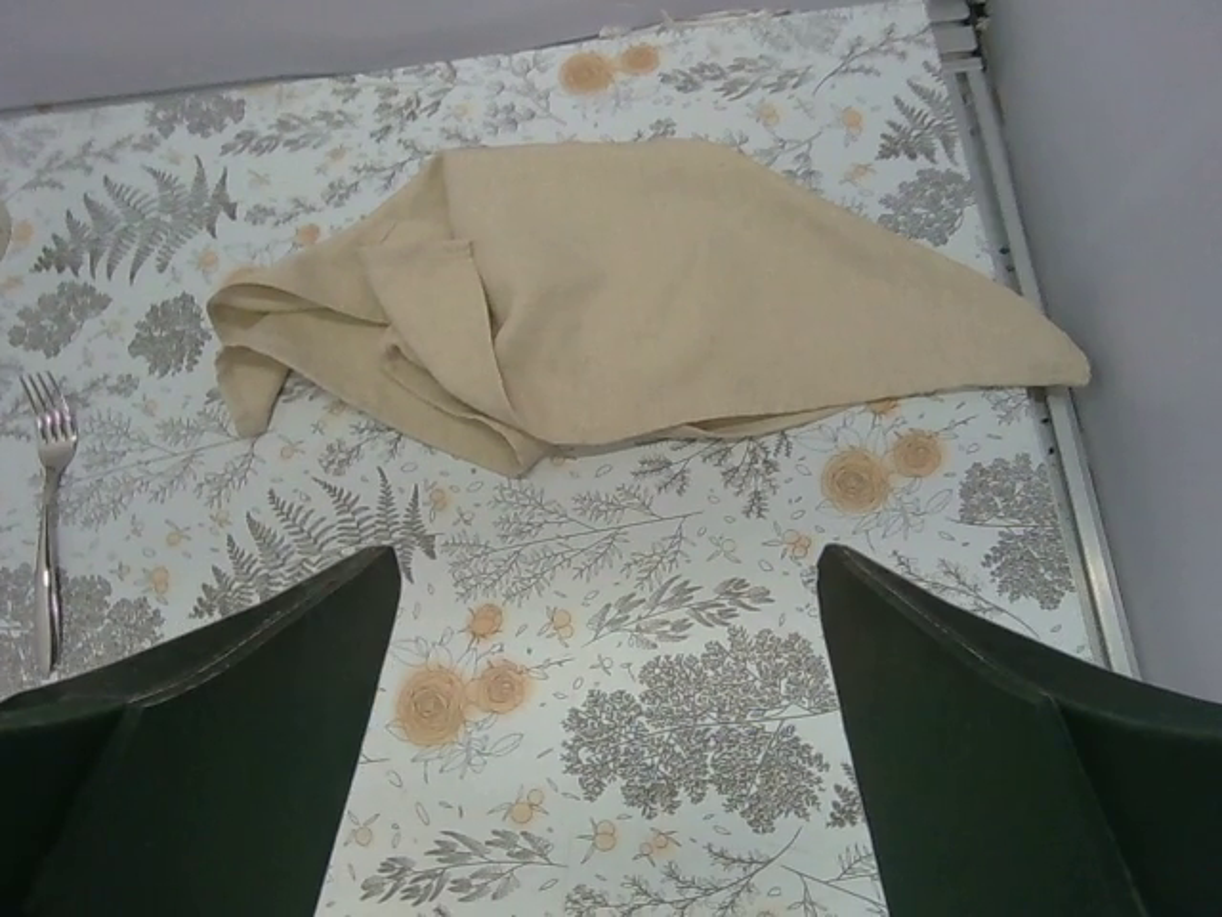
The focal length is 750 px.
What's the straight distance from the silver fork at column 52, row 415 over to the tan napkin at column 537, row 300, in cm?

34.3 cm

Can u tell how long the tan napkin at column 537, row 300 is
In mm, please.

450 mm

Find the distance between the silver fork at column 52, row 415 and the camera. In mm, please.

504 mm

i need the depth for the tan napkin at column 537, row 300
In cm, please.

46.7 cm

